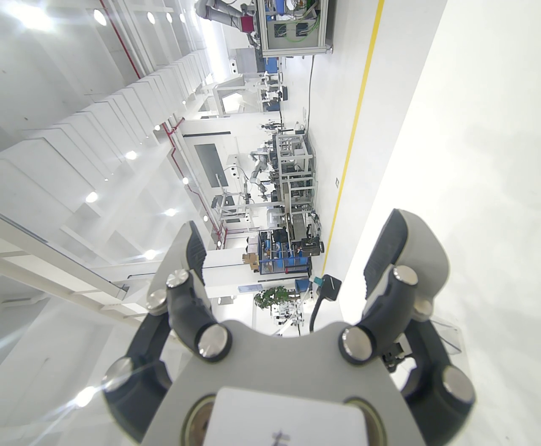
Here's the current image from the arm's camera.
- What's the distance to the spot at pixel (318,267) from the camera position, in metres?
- 4.724 metres.
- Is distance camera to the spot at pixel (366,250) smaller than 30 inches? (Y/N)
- Y.
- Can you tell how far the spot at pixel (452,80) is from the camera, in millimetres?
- 236 millimetres.
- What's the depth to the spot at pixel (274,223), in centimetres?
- 483.9 centimetres.
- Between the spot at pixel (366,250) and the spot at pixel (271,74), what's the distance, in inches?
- 257.1 inches.
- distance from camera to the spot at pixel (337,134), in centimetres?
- 260.3 centimetres.
